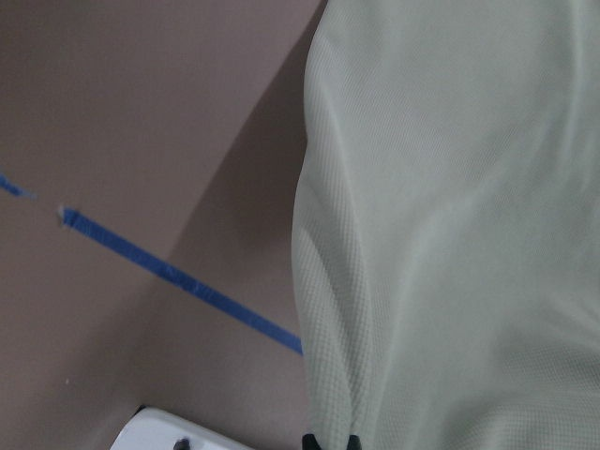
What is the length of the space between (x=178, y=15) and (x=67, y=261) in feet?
0.569

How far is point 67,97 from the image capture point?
10.60 inches

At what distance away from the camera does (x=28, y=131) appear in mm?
264

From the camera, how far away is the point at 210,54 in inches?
11.45

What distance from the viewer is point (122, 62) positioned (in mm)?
276

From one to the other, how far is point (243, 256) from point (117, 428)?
141 millimetres

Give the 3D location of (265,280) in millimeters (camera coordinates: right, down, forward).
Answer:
(-25, 38, 309)

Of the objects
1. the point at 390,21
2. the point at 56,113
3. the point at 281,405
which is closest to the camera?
the point at 56,113

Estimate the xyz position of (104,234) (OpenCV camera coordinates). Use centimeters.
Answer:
(-12.5, 0.5, 27.9)

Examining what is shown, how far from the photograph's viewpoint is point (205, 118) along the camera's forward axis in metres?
0.293

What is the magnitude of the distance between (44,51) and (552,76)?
0.343m

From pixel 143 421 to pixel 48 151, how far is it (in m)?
0.183

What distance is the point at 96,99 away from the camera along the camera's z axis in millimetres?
273

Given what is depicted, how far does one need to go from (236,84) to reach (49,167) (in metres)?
0.130

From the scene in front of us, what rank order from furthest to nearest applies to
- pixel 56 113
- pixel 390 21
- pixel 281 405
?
pixel 281 405, pixel 390 21, pixel 56 113

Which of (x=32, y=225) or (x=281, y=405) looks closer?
(x=32, y=225)

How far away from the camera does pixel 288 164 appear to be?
0.307 meters

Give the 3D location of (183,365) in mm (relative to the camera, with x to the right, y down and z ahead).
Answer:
(-80, 94, 298)

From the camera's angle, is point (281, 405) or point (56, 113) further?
point (281, 405)

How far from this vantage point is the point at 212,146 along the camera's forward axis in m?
0.295

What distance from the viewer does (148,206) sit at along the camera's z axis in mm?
285
